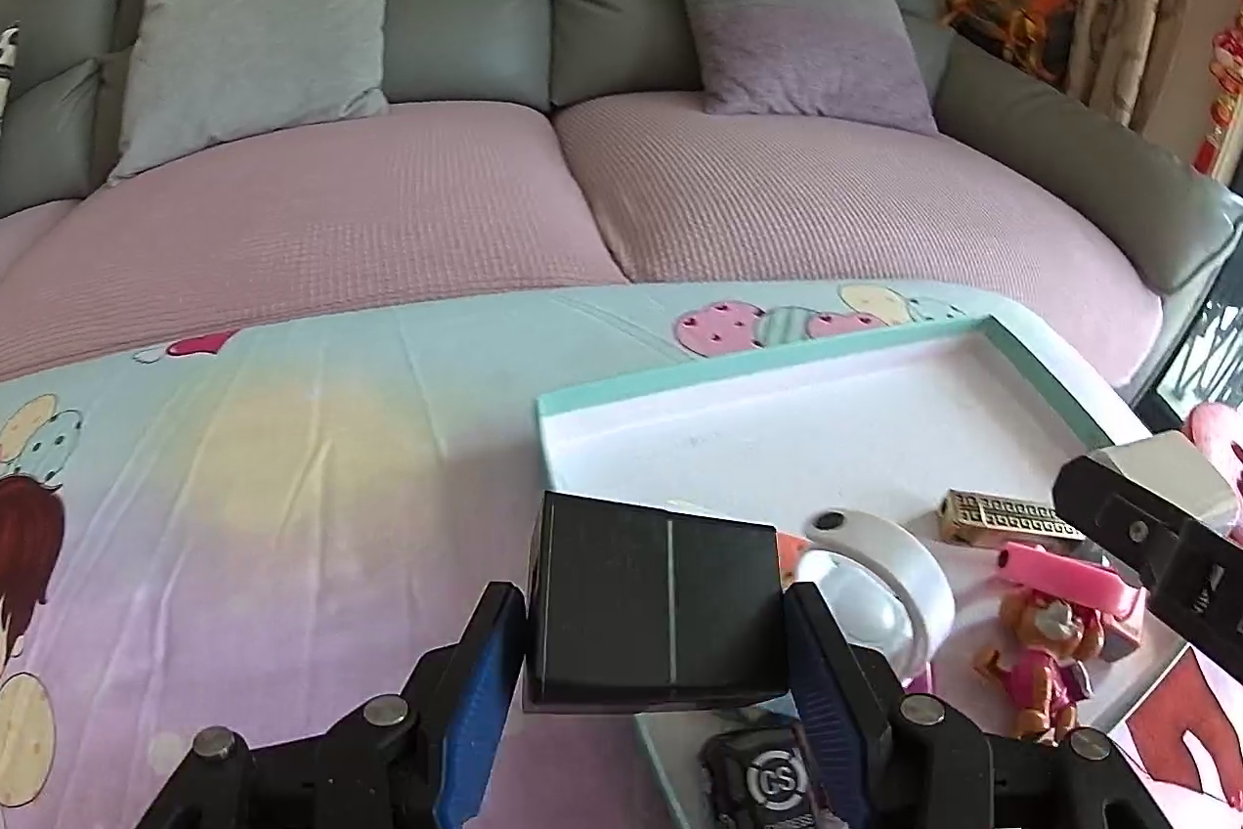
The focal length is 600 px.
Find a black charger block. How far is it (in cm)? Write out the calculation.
Location: (655, 612)
Edge pixels: (655, 710), (661, 509)
Size in the image = sqrt((661 - 655)**2 + (710 - 509)**2) = 201 px
Physical size ~ 3.9 cm
Depth = focal length * physical size / size in the image = 600 * 3.9 / 201 = 11.6 cm
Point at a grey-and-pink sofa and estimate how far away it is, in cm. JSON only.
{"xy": [454, 201], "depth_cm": 45.8}
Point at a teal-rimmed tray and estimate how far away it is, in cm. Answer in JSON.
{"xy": [728, 377], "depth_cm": 28.6}
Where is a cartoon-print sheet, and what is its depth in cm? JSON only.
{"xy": [210, 475], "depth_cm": 23.4}
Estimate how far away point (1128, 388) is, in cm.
76.3
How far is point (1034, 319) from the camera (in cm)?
43.1
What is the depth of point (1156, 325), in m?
0.641
